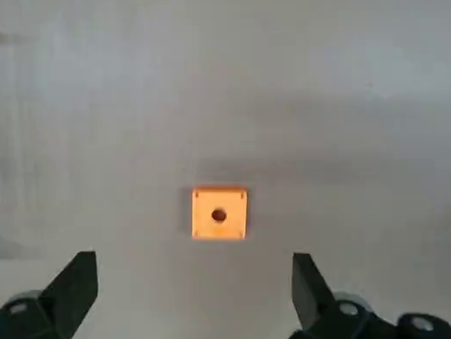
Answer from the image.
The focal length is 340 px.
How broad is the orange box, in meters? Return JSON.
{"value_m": 0.077}

